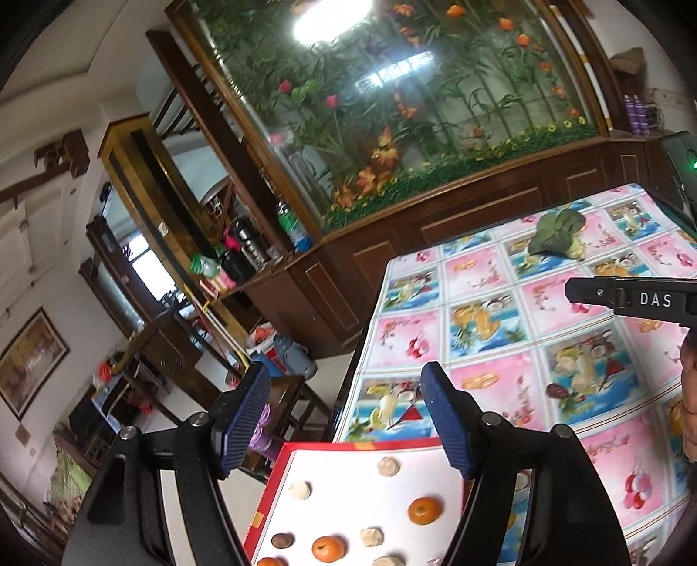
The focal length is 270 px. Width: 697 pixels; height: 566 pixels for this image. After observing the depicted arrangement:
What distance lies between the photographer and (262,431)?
57.0 cm

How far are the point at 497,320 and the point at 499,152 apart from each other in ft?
3.63

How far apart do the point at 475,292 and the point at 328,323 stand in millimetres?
1295

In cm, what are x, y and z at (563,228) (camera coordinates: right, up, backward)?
(40.6, 12.4, -36.8)

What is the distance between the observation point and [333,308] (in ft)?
5.56

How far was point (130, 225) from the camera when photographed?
3633mm

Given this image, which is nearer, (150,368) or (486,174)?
(486,174)

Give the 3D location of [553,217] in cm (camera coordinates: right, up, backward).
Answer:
(40.6, 15.2, -39.2)

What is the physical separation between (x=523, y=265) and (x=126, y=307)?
4858mm

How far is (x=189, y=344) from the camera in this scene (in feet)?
10.73

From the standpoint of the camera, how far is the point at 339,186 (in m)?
1.40

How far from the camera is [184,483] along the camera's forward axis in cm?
4.7

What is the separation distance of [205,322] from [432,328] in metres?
2.10

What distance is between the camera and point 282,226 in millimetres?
1506

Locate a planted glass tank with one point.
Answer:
[392,109]

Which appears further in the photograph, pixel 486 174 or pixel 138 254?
pixel 138 254

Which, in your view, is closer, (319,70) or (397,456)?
(397,456)

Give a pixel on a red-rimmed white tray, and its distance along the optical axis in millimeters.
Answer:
[349, 462], 312 millimeters

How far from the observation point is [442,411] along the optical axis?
0.09 m
